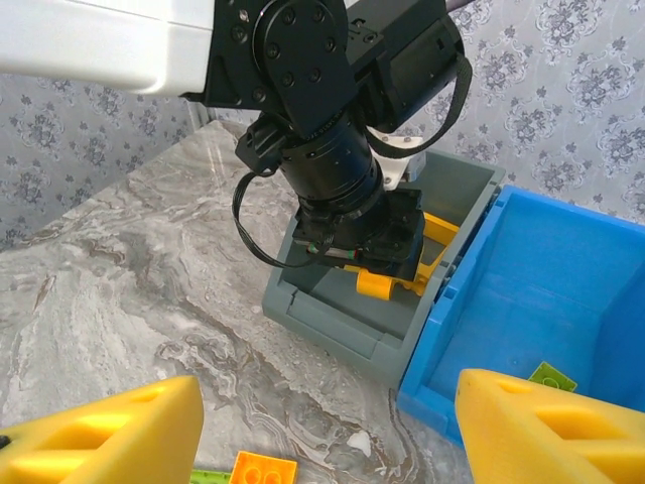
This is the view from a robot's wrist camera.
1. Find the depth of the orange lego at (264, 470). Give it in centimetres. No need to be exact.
approximately 30 cm
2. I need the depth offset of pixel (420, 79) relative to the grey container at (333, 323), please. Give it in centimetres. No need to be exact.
approximately -14 cm
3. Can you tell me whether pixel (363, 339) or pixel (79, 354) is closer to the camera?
pixel (363, 339)
